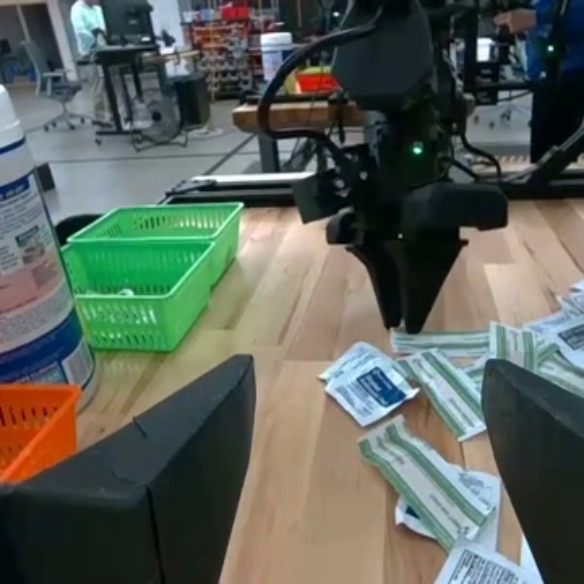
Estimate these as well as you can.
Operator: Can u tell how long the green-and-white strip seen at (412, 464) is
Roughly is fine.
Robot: ~0.09 m.
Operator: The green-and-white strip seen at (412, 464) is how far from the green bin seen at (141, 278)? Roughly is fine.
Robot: ~0.34 m.
